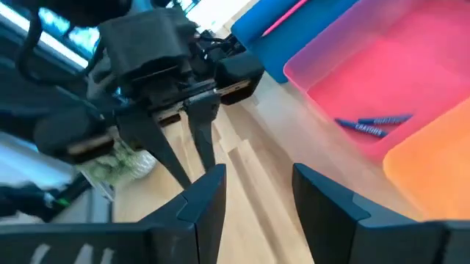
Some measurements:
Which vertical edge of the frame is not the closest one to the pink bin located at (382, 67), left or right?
left
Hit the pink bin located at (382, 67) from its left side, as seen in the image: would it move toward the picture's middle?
no
